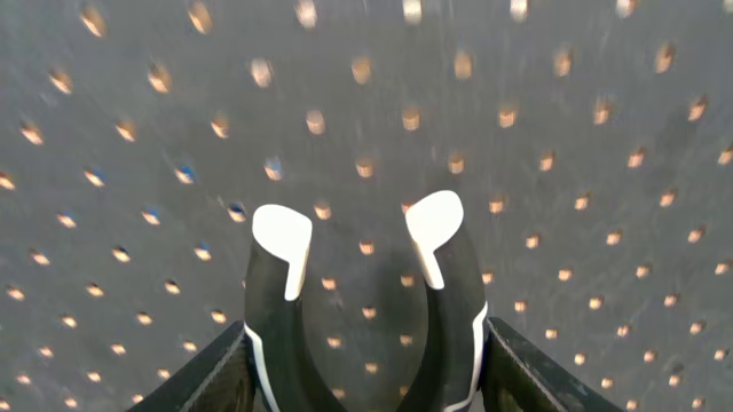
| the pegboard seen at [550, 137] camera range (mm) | 102 |
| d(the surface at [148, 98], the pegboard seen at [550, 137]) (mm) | 108 |
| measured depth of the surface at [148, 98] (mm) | 96 |
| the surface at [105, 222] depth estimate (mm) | 110 |
